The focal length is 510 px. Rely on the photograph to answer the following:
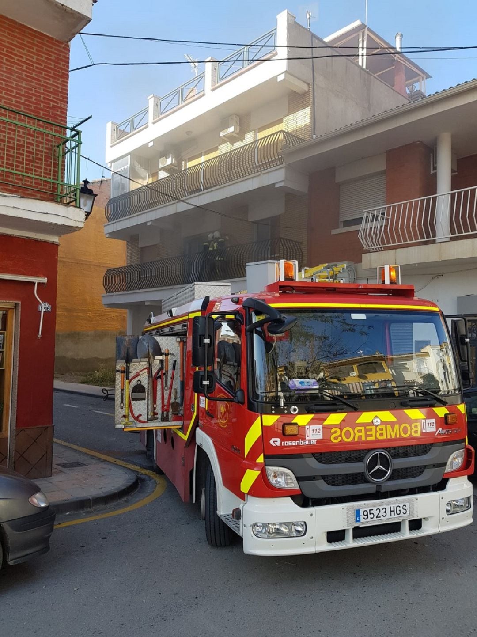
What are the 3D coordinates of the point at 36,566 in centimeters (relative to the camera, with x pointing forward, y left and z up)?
(440, 174, -213)

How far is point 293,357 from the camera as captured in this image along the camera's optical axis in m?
3.98

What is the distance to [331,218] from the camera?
1373 cm

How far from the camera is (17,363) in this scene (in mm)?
6930

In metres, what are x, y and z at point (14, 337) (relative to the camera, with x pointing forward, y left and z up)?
(7.00, 3.06, -0.26)

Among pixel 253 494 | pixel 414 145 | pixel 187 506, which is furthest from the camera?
pixel 414 145

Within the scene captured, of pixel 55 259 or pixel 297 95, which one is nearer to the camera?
pixel 55 259

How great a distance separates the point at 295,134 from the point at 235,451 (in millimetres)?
13045

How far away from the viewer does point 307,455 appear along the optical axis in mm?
3771

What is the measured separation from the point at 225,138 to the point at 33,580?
1608 centimetres

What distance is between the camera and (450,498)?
160 inches

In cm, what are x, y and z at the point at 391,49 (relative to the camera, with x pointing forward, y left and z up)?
(2142, -638, 1126)

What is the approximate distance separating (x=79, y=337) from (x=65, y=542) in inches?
891

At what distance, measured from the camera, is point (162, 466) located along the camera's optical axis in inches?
275

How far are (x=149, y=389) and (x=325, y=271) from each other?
2490 millimetres

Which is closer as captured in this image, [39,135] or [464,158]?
[39,135]

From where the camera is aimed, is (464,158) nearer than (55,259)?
No

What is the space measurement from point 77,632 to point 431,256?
9152mm

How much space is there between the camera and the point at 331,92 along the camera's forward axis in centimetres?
1606

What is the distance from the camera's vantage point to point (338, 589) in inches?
151

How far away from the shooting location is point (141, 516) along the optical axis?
581 cm

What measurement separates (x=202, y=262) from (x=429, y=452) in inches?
529

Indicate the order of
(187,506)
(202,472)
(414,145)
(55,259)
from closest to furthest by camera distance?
1. (202,472)
2. (187,506)
3. (55,259)
4. (414,145)
